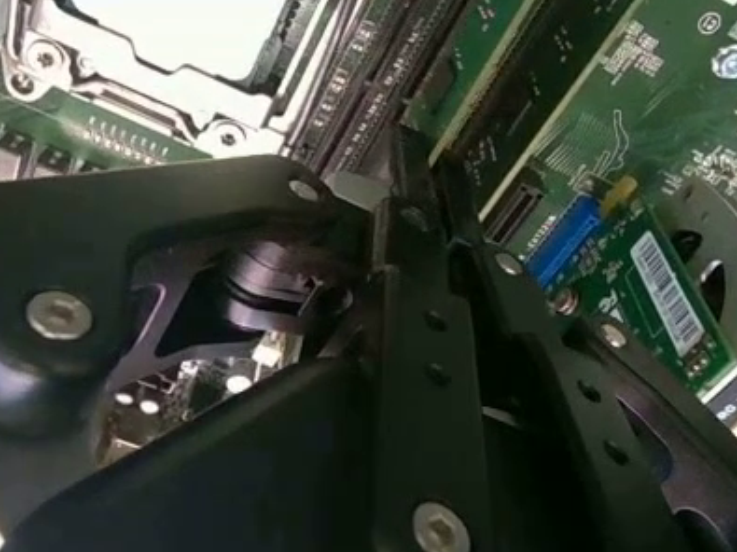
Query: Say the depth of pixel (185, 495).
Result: Pixel (185, 495) sits about 6.8 centimetres away.
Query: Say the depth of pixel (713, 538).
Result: Pixel (713, 538) sits about 10.2 centimetres away.
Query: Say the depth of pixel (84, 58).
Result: Pixel (84, 58) sits about 16.8 centimetres away.
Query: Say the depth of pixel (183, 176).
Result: Pixel (183, 176) sits about 10.5 centimetres away.
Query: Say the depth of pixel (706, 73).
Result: Pixel (706, 73) sits about 17.1 centimetres away.
